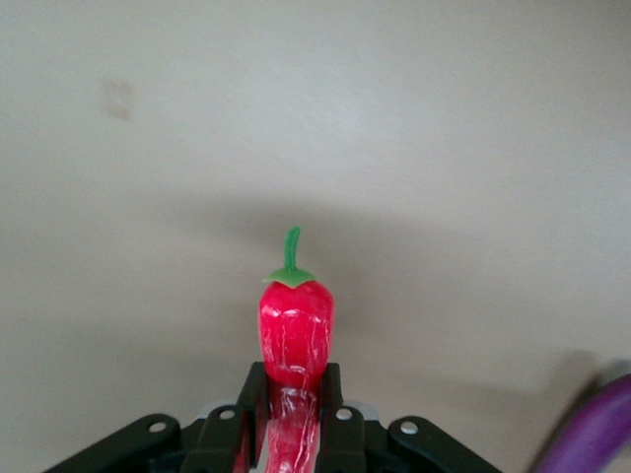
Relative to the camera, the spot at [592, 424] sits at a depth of 31.6 cm.
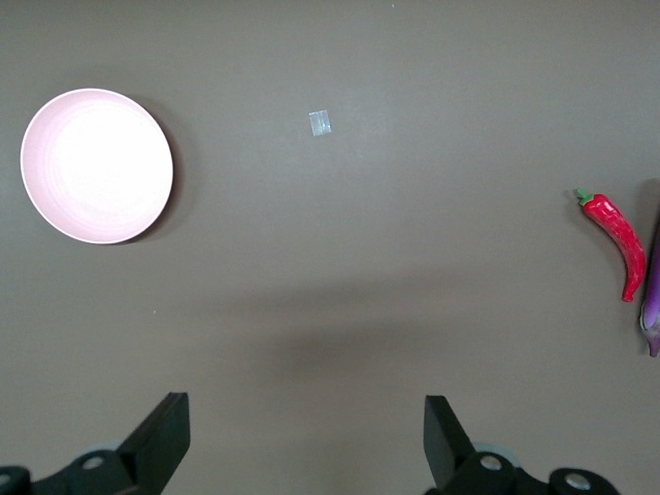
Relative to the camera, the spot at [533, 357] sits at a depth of 56.4 cm.
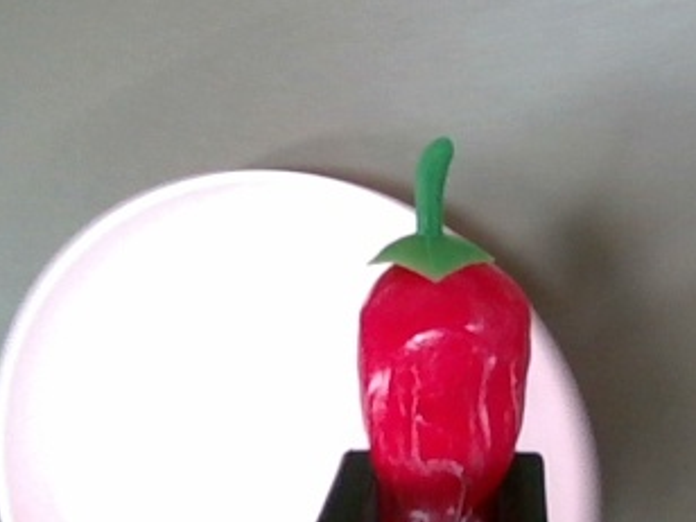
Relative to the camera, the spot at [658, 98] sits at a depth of 25.4 cm.
